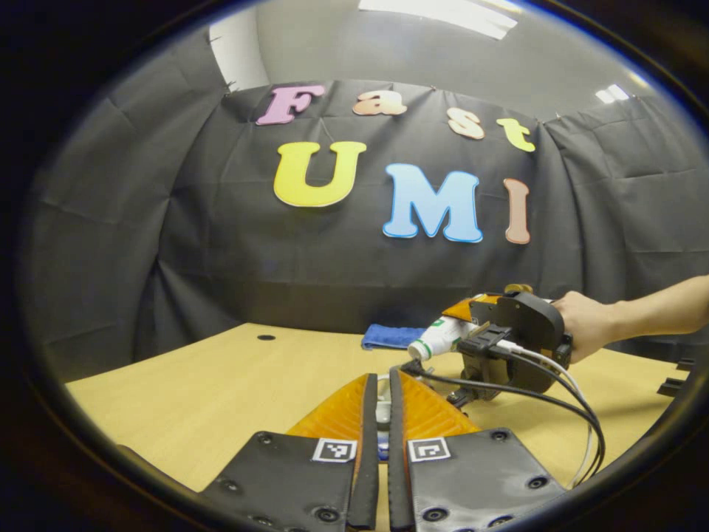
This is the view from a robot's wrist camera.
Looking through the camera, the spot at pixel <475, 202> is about 0.784 metres away.
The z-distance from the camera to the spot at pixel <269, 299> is 0.791 metres.
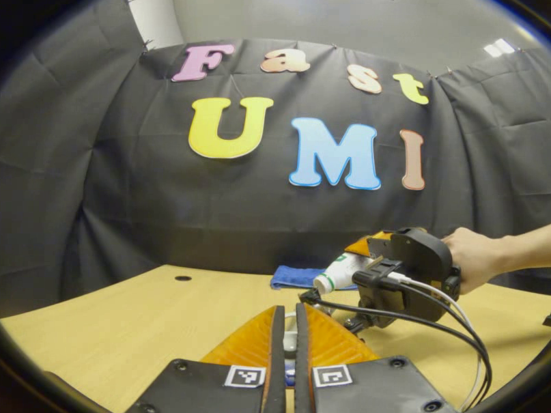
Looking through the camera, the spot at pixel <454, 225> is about 0.767 metres away.
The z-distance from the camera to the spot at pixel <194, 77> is 0.839 metres.
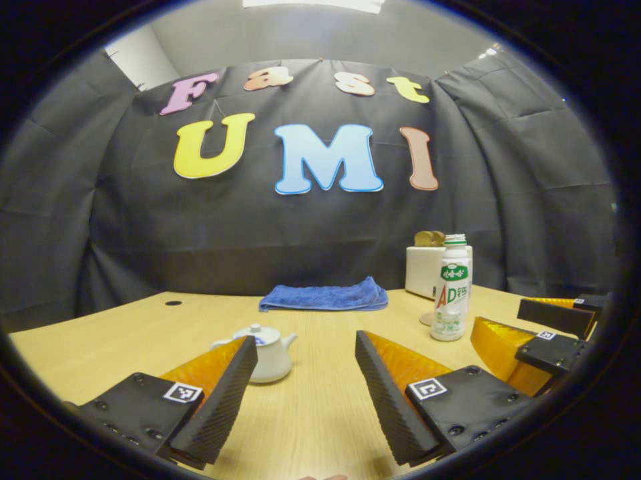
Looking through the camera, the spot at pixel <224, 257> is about 0.658 metres away.
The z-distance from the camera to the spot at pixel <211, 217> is 0.660 metres.
